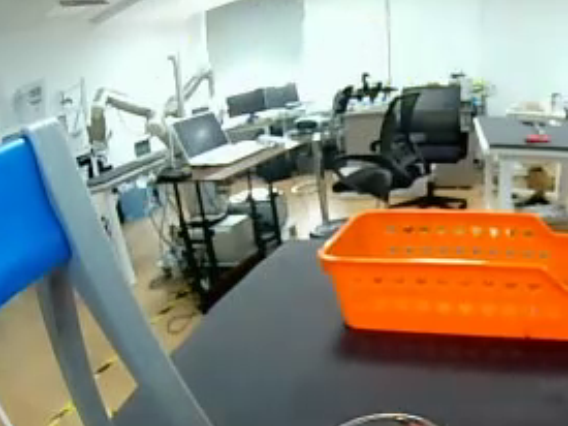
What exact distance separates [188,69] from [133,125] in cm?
156.1

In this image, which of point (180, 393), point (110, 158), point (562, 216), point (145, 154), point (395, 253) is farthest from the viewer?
point (110, 158)

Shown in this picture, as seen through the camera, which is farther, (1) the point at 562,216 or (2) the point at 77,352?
(1) the point at 562,216

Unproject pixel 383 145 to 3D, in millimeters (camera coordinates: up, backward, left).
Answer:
(360, -2270, -500)

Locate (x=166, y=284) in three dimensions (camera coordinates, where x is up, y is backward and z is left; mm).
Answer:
(-420, -2848, 800)

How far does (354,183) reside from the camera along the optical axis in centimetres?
231.6

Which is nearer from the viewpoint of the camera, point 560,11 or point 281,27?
point 560,11

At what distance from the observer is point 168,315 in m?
2.393

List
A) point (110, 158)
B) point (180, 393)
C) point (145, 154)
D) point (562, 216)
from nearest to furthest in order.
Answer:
1. point (180, 393)
2. point (562, 216)
3. point (145, 154)
4. point (110, 158)

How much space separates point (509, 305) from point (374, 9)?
535.5 centimetres

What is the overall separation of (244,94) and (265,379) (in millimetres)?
5794

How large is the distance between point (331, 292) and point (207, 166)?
1.620 meters

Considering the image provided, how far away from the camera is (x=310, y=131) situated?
2.535 meters

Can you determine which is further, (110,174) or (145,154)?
(145,154)

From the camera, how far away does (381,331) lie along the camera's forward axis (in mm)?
439

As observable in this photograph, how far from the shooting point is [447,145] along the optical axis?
9.599 ft

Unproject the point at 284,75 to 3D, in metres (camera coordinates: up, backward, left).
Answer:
(1.845, -5.769, 0.113)

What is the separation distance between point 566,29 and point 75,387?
5314mm

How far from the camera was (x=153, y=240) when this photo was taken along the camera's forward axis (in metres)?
3.863

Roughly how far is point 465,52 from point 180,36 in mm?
3876

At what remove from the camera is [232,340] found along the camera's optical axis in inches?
19.24

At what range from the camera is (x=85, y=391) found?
281 millimetres

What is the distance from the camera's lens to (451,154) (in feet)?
9.234
